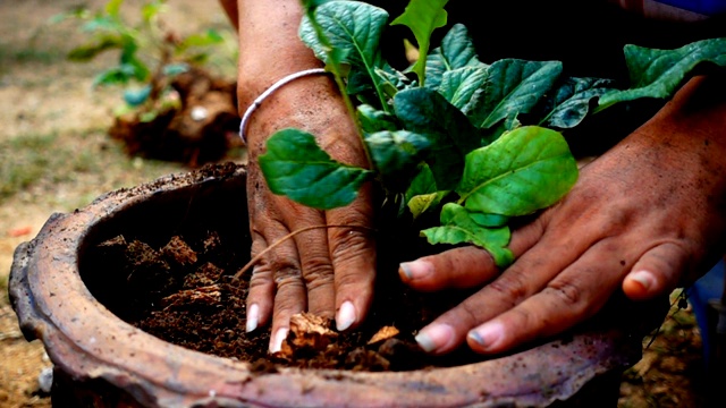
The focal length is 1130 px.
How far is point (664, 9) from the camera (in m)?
0.73
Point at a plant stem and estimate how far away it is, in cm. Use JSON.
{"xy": [288, 237], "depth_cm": 63.8}
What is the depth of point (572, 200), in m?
0.61
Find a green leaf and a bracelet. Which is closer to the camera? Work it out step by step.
Green leaf: at (518, 172), depth ≈ 60.5 cm
Bracelet: at (268, 94), depth ≈ 71.8 cm
Compare the depths: 60.5 < 71.8
Answer: green leaf
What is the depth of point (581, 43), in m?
0.83
